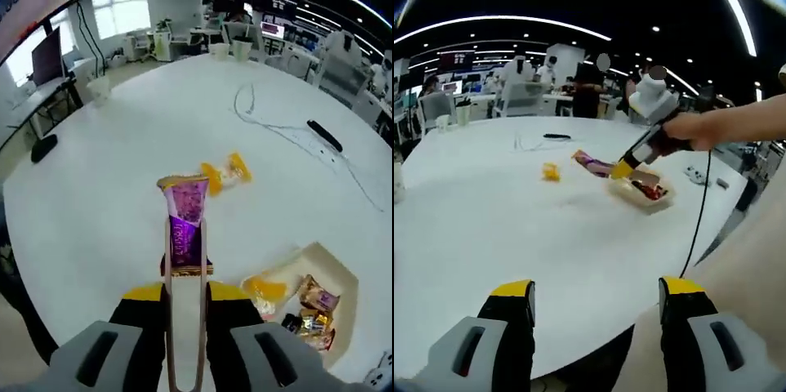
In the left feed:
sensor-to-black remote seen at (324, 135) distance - 32.5cm
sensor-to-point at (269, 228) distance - 22.4cm
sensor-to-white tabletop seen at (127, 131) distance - 34.0cm
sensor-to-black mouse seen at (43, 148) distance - 31.3cm
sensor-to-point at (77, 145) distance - 32.9cm
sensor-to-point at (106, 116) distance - 38.4cm
